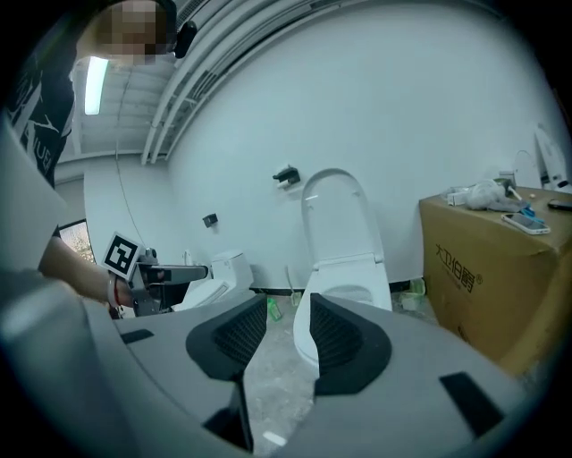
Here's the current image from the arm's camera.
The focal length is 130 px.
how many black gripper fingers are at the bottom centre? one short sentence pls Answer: There are two black gripper fingers.
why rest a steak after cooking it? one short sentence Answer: Resting helps the meat hold on to its juices when it's cut.
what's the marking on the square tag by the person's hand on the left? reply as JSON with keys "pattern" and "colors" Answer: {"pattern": "blocky fiducial marker", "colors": ["black", "white"]}
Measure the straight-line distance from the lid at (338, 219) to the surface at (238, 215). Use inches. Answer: I'd say 39.7 in.
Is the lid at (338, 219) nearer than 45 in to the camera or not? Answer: Yes.
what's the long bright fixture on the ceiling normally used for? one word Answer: Lighting
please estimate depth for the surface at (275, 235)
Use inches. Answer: Estimated at 46.8 in.
